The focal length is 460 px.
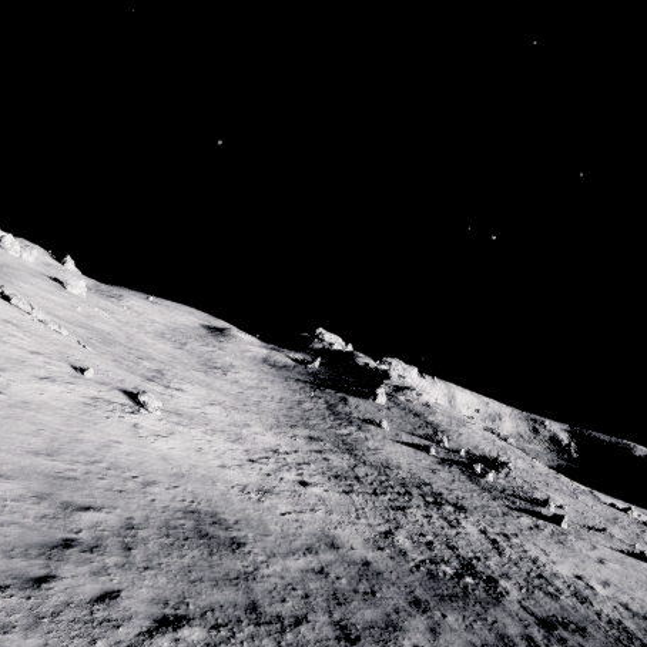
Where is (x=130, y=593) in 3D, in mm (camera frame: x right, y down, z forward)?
(-3497, 4903, 7999)

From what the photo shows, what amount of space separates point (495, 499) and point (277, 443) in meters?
22.0

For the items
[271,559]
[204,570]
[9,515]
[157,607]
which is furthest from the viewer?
[271,559]

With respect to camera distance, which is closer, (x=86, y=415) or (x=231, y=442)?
(x=86, y=415)

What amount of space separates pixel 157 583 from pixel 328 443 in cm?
3368

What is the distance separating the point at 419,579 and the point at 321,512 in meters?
5.56

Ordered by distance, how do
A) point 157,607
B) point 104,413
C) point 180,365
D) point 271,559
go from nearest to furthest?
1. point 157,607
2. point 271,559
3. point 104,413
4. point 180,365

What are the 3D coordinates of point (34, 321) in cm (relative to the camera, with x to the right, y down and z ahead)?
(-1711, -2, 2632)

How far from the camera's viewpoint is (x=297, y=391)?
234 ft

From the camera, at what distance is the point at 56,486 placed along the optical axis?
11.6m

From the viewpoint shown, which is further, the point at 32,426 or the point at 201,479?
the point at 201,479

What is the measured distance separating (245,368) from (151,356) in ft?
99.1

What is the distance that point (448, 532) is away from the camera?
24.6 meters

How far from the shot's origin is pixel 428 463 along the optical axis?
50131 millimetres

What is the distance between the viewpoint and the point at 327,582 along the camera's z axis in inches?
498

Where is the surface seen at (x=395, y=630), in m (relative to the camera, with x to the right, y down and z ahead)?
(1.69, 7.37, 10.82)

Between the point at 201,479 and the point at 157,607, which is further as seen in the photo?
the point at 201,479

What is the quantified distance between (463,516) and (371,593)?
19436 mm

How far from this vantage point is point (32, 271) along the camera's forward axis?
6233 cm

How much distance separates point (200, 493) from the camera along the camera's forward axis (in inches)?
639

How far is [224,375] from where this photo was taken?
210ft

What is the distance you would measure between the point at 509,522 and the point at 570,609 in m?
15.3

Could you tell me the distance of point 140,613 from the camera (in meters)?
7.48
